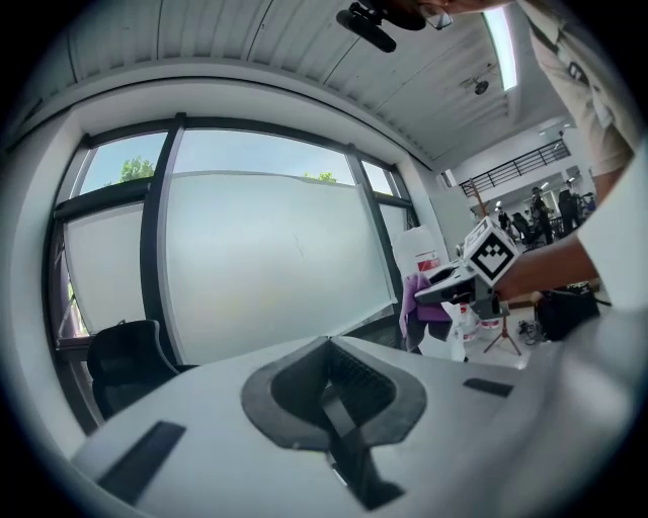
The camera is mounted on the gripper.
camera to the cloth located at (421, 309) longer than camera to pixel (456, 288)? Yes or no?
yes
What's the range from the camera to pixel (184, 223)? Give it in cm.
Maybe 68.7 cm.
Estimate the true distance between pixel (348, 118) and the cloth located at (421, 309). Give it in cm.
I get 181.4 cm.
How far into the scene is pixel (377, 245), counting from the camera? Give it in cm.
Close to 150.4 cm.
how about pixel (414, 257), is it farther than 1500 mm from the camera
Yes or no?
no
